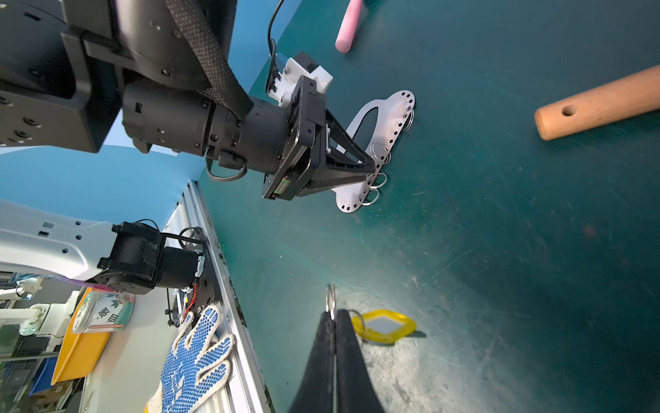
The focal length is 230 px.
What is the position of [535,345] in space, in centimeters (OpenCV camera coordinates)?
(12.3, 8.9, 14.1)

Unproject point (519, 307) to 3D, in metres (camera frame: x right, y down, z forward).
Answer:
(0.122, 0.073, 0.151)

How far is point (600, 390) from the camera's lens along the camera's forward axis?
121 mm

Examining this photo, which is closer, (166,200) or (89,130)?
(89,130)

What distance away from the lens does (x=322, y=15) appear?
1.615 ft

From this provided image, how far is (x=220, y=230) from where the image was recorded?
45.2 cm

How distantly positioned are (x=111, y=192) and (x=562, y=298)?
0.823 metres

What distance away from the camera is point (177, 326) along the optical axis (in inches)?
16.56

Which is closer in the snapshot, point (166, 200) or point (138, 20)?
point (138, 20)

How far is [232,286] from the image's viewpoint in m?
0.362

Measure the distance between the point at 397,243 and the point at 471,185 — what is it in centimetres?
7.8

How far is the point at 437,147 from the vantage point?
0.225m

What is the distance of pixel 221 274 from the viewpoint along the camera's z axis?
0.390 meters

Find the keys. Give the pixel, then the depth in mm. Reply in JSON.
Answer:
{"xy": [383, 325], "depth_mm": 199}

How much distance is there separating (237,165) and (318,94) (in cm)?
8.1

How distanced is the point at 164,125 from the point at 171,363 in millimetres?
405

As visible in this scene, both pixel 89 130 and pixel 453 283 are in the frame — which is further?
pixel 453 283

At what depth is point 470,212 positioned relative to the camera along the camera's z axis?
0.615 feet
